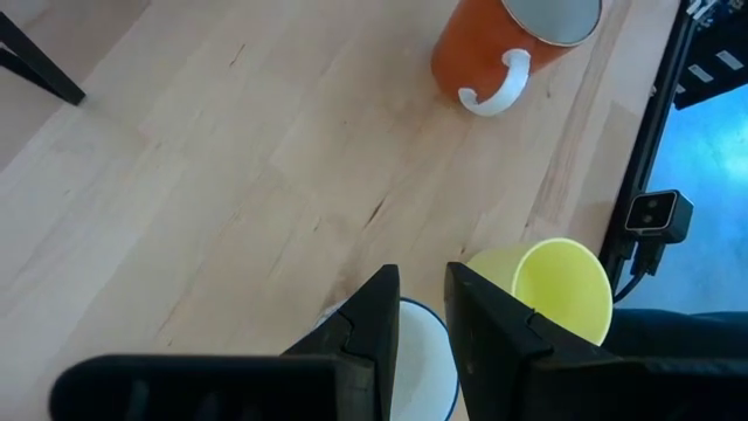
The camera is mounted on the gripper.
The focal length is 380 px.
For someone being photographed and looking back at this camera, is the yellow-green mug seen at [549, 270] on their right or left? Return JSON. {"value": "left"}
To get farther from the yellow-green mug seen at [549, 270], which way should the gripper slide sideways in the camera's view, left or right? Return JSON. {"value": "left"}
